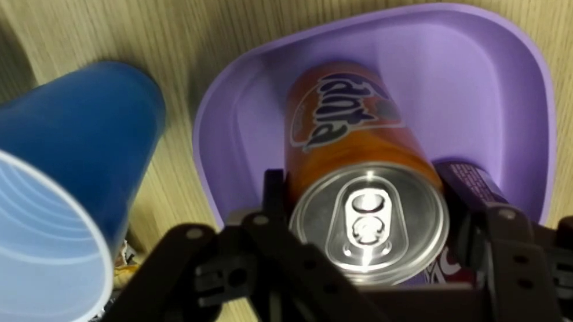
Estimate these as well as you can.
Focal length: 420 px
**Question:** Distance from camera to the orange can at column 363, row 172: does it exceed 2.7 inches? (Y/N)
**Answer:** Y

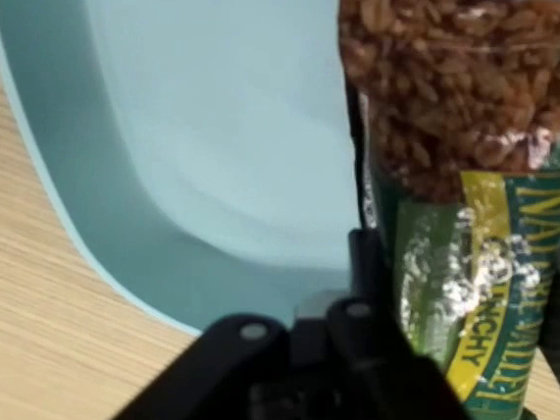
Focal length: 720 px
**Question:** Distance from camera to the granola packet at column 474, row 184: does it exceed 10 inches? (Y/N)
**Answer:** N

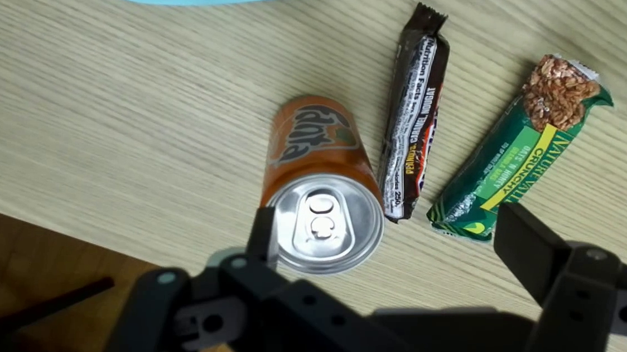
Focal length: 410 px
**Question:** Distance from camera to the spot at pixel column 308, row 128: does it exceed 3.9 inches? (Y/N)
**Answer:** Y

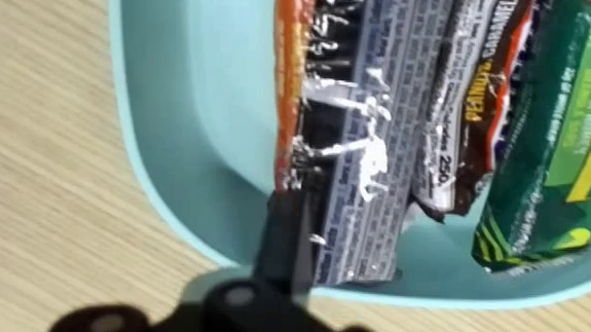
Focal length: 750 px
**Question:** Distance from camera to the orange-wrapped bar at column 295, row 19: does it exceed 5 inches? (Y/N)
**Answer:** Y

